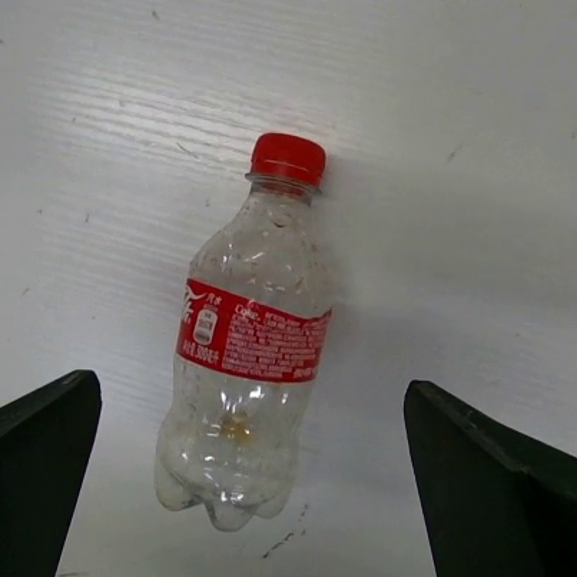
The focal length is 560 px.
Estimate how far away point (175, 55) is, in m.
0.24
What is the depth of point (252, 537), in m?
0.30
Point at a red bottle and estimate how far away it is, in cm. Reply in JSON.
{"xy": [248, 351], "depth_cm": 21.0}
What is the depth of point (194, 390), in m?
0.22
